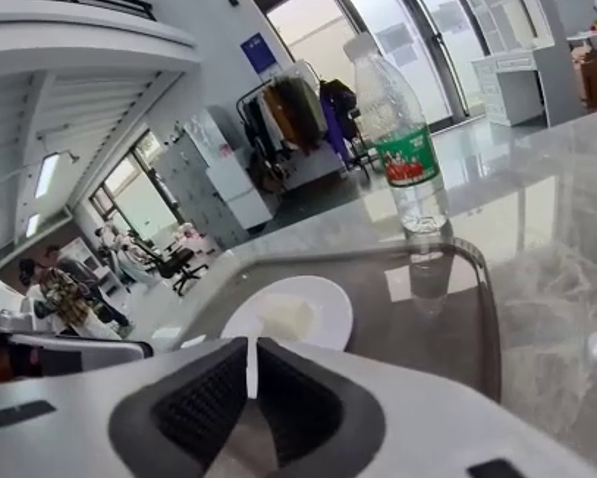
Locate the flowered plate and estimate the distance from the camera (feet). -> Not in view.
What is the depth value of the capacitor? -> Not in this picture.
